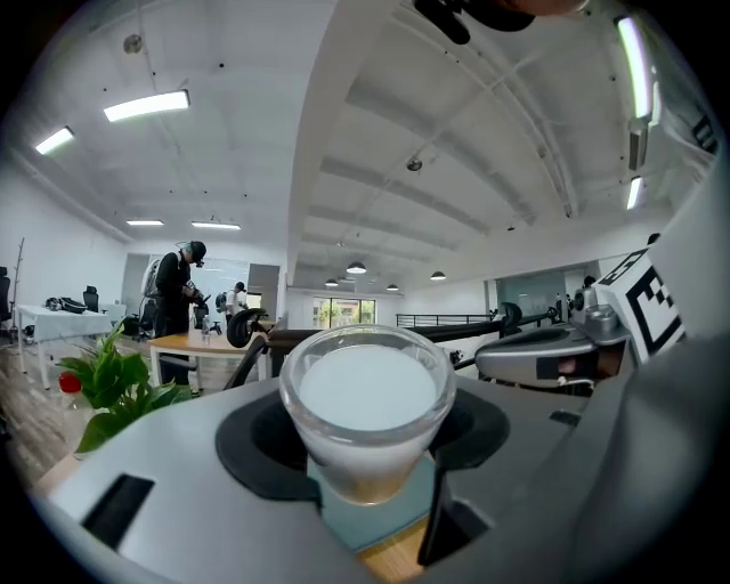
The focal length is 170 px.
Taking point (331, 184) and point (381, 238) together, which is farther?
point (381, 238)

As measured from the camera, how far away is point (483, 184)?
309.2 centimetres

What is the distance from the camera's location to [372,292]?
28.270 feet

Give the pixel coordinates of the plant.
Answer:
[113,389]

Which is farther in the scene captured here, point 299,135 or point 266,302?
point 266,302

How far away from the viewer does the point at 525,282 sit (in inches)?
202.96

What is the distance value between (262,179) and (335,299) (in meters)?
6.067

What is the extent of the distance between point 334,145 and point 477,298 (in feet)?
21.696

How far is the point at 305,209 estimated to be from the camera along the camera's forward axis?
69.63 inches

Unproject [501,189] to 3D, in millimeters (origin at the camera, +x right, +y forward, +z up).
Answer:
(3072, 2954, 2256)

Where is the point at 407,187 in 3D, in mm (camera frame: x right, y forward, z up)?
(1003, 3616, 2391)

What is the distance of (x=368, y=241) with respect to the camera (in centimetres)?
621.3

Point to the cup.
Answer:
(368,411)

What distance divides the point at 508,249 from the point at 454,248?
6.961ft

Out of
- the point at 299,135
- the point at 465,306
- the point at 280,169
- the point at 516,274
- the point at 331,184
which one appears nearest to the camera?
the point at 299,135

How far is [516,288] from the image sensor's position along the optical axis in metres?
5.472

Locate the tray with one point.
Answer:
[376, 514]

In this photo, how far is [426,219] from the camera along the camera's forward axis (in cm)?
488.0

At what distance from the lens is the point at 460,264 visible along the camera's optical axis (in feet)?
21.289

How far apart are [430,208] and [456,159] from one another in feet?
5.535
